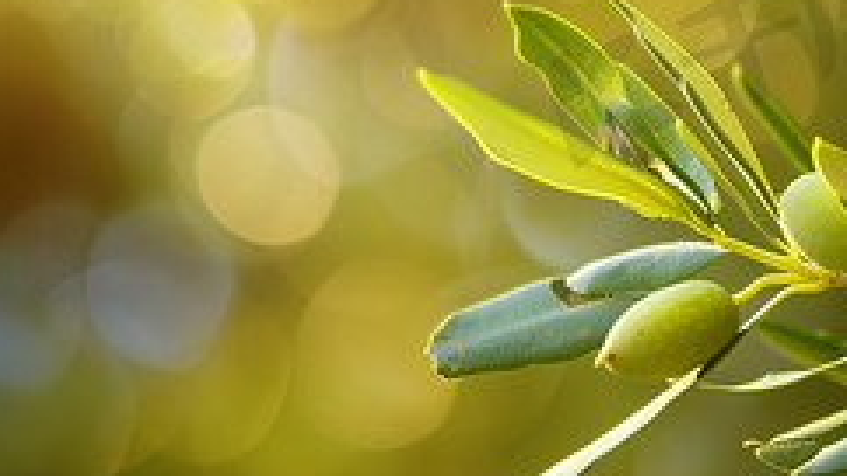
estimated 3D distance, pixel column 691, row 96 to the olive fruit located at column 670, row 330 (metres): 0.041
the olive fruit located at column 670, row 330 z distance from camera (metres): 0.353
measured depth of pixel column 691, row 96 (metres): 0.379
